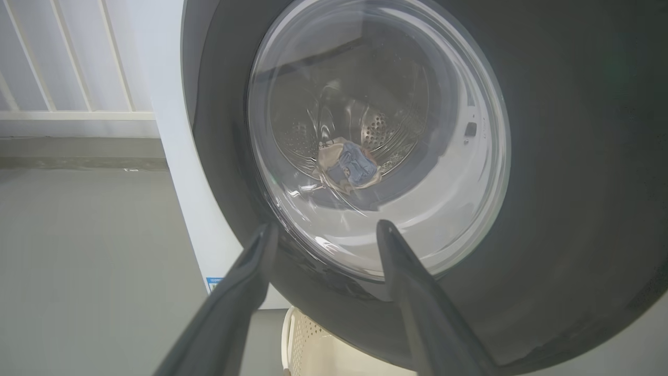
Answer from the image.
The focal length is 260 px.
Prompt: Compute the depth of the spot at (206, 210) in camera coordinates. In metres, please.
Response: 0.458 m.

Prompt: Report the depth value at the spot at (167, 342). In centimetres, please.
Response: Depth: 53.1 cm.

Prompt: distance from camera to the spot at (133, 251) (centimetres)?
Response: Its depth is about 76.9 cm.

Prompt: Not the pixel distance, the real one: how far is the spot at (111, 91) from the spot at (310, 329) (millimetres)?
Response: ~1332 mm

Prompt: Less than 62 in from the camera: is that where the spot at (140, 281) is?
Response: Yep

